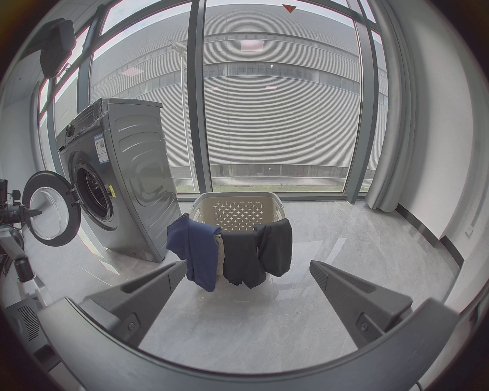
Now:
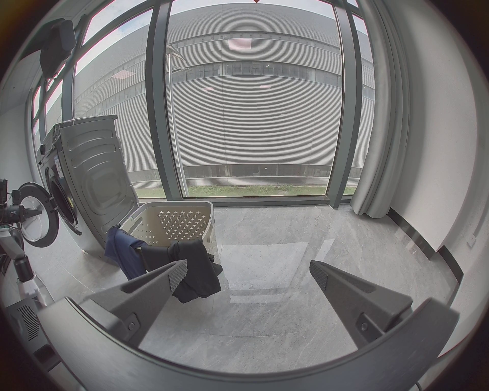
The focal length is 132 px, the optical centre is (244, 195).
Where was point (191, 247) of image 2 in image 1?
[282, 227]
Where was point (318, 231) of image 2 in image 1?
[343, 222]
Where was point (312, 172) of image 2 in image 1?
[333, 171]
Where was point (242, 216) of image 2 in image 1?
hidden
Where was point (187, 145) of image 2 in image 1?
[222, 141]
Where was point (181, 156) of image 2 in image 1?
[216, 152]
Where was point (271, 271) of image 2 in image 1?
[315, 254]
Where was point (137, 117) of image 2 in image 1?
[169, 111]
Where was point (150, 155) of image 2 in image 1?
[182, 150]
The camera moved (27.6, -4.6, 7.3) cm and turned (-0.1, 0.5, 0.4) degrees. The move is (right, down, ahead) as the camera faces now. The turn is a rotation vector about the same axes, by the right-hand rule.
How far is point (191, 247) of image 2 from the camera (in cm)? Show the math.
In image 1: (282, 227)
Lens distortion: too large to triangulate
Depth ≈ 35.3 cm
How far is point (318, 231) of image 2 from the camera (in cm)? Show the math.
In image 1: (343, 222)
Lens distortion: too large to triangulate
Depth ≈ 86.7 cm
